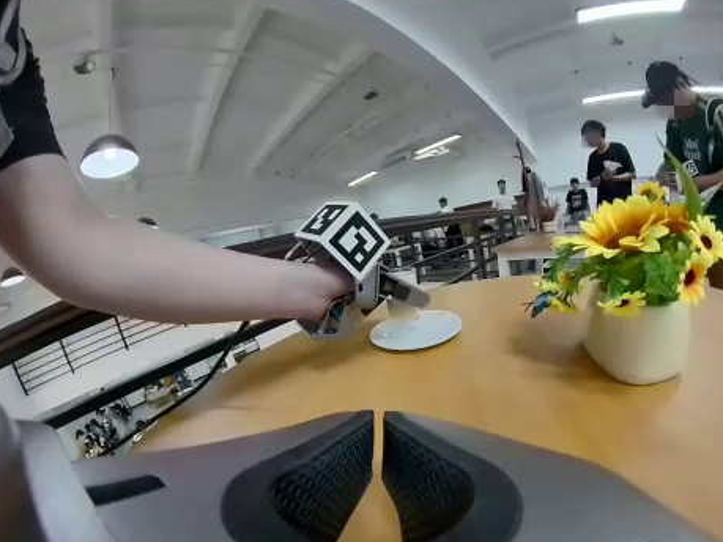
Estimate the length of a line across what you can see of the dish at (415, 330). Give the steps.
Physical size ≈ 15.3 cm
Edges: (368, 335), (461, 325)
Apparent size = sqrt((461 - 368)^2 + (335 - 325)^2) = 94 px
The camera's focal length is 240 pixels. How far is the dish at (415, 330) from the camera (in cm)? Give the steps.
Depth = focal length * physical size / apparent size = 240 * 15.3 / 94 = 39.1 cm
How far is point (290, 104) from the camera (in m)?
3.439
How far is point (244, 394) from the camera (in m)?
0.305
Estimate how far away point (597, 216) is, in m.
0.180
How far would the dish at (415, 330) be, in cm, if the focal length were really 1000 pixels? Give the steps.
Depth = focal length * physical size / apparent size = 1000 * 15.3 / 94 = 162.8 cm
